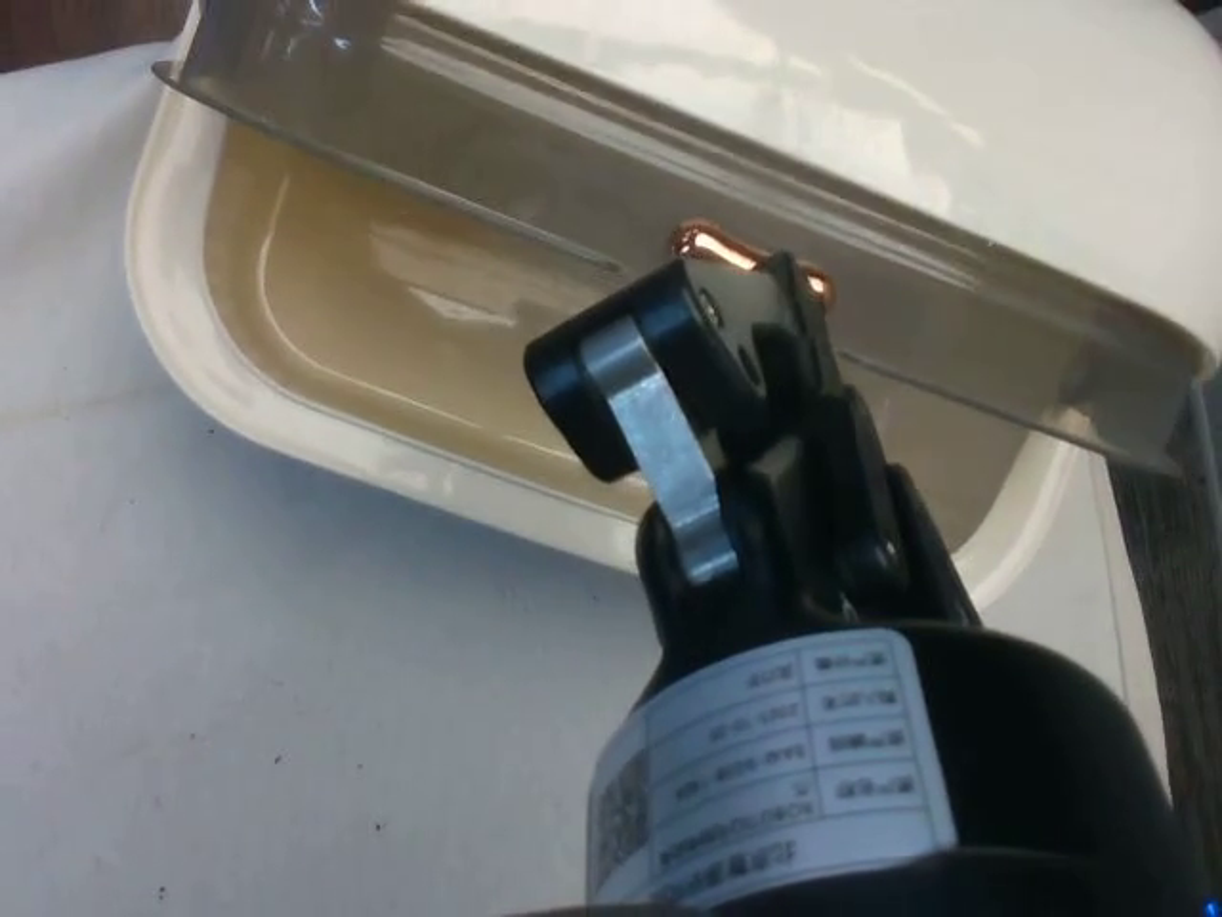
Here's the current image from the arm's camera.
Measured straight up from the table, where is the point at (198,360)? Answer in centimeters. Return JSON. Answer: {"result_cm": 14.8}
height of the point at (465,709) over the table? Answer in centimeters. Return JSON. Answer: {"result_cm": 0.0}
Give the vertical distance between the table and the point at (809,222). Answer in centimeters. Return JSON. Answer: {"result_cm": 24.7}
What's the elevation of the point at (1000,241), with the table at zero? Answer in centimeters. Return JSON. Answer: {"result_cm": 25.5}
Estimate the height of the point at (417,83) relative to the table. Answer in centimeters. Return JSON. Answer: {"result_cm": 23.8}
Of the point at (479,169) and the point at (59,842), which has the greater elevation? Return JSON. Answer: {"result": "point at (479,169)"}
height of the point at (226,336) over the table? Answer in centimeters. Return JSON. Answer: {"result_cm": 14.2}
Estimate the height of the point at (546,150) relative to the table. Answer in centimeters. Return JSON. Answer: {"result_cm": 23.8}
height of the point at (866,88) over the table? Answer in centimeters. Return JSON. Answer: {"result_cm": 25.5}
